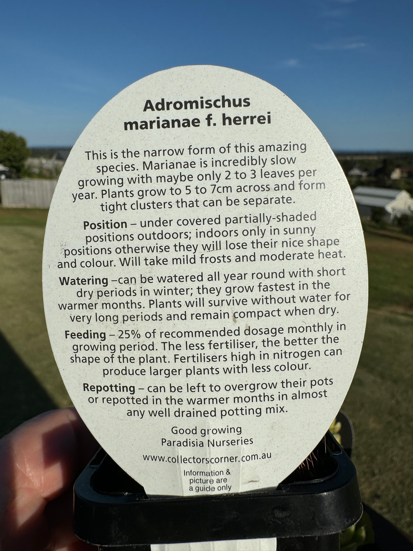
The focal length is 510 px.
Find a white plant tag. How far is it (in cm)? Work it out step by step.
Location: (205, 280)
Endpoints: (195, 65), (215, 492)
Size in pixels = √((215 − 195)² + (492 − 65)²) = 427 px
Real size ≈ 9.6 cm
Depth = focal length × real size / size in pixels = 510 × 9.6 / 427 = 11.5 cm
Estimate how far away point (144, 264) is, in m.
0.115
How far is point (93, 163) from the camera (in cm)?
11.5
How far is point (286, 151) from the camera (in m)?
0.115
